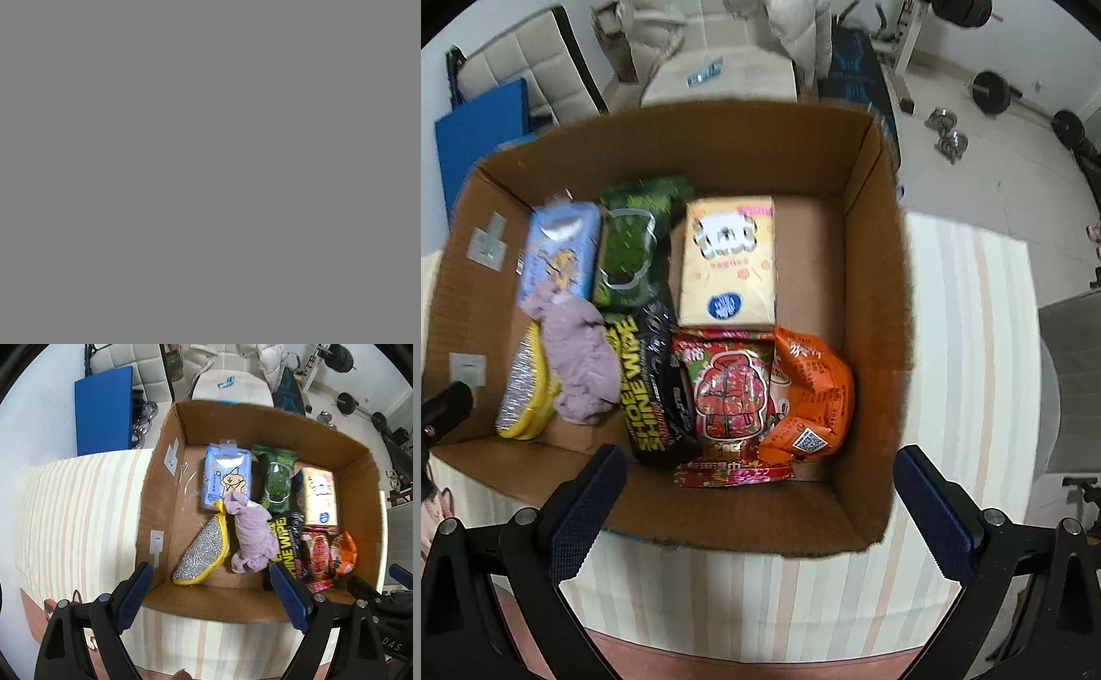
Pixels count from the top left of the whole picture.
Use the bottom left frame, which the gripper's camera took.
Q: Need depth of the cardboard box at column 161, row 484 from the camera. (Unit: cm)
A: Approximately 21.2 cm.
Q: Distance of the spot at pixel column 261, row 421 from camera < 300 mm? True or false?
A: True
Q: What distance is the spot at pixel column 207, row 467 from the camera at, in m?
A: That's 0.235 m.
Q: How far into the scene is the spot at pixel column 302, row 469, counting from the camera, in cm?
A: I'd say 22.3 cm.
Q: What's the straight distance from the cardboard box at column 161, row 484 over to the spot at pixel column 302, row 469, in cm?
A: Looks like 21.4 cm.
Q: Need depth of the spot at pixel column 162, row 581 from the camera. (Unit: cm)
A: Approximately 22.9 cm.
